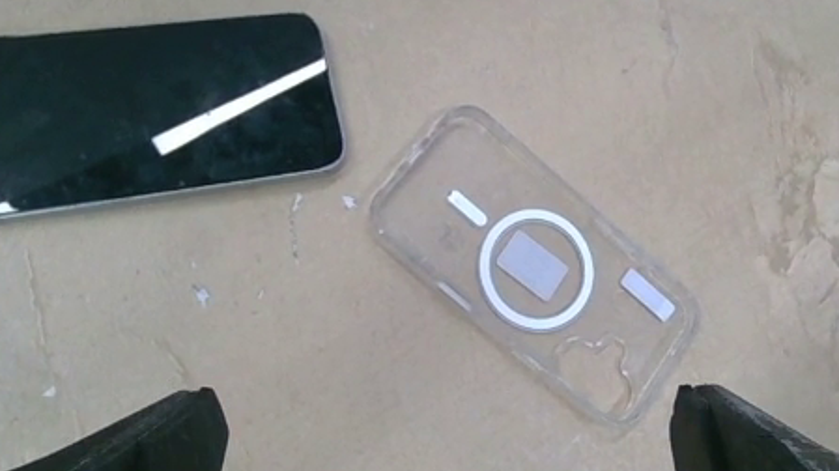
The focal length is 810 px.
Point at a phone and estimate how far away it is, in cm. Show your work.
Pixel: (141, 111)
Edges: (127, 29), (150, 194)
Apparent size = √((150 − 127)² + (194 − 29)²) = 167 px
Physical size ≈ 6.8 cm
Distance = focal length × physical size / apparent size = 810 × 6.8 / 167 = 33.0 cm
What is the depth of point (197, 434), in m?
0.13
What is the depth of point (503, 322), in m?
0.35
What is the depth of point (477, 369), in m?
0.35
